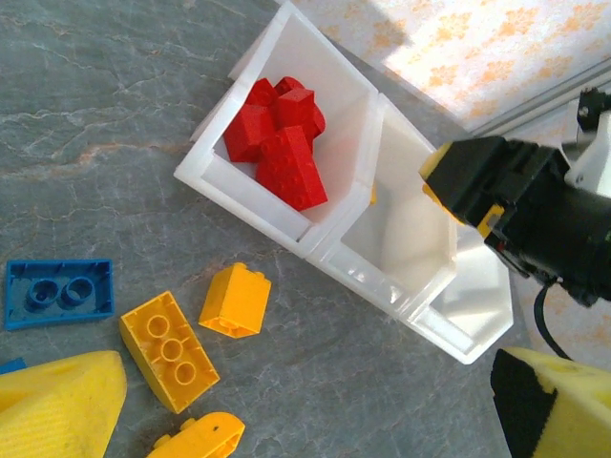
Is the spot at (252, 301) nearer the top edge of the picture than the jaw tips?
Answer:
yes
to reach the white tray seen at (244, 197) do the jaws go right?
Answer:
no
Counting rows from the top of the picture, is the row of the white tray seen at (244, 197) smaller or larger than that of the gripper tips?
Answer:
smaller
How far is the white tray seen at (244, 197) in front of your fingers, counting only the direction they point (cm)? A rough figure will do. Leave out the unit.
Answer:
19
